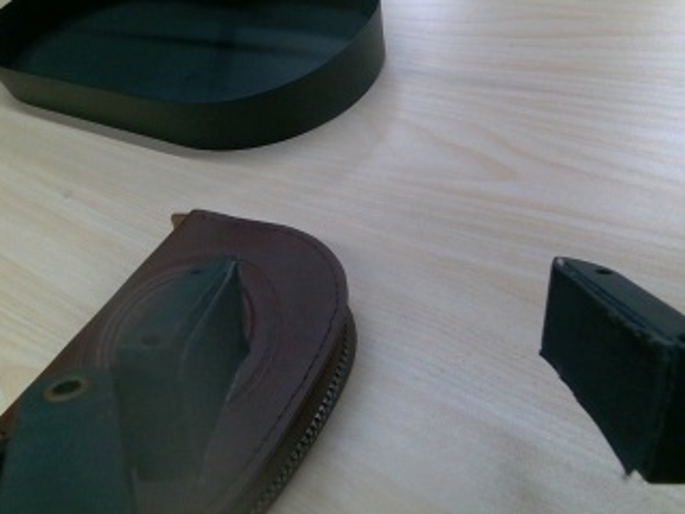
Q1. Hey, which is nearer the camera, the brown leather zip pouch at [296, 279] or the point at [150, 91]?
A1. The brown leather zip pouch at [296, 279]

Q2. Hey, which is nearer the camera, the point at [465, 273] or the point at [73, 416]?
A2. The point at [73, 416]

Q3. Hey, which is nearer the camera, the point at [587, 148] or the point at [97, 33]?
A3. The point at [587, 148]

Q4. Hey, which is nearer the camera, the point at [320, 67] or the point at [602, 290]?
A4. The point at [602, 290]

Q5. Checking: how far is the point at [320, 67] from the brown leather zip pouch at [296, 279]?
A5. Roughly 11.8 centimeters

